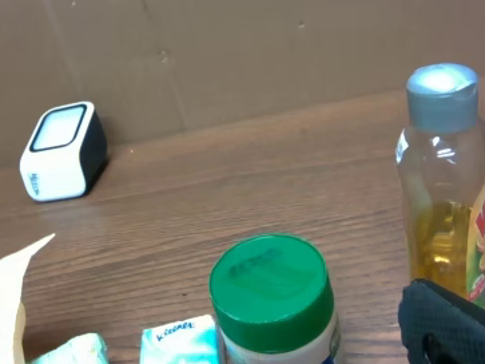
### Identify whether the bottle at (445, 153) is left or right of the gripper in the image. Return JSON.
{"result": "right"}

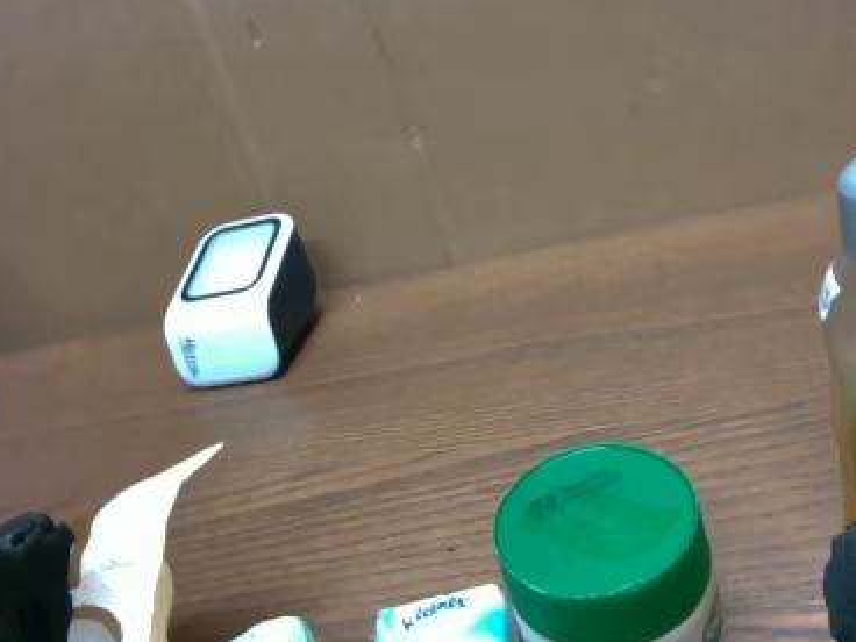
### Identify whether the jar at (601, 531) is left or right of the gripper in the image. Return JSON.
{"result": "right"}

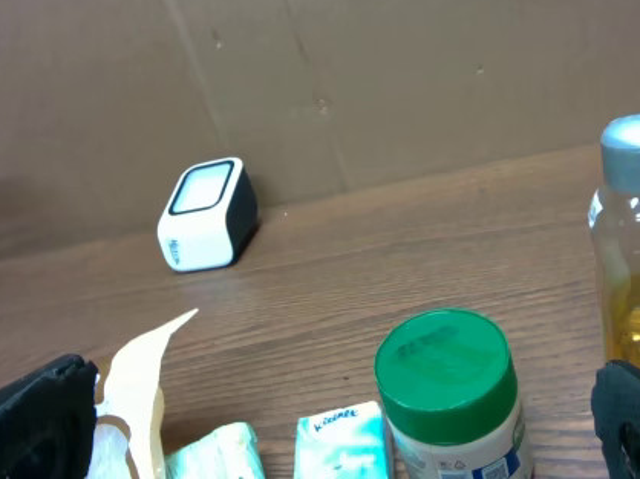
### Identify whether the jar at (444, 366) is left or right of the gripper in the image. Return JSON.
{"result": "right"}

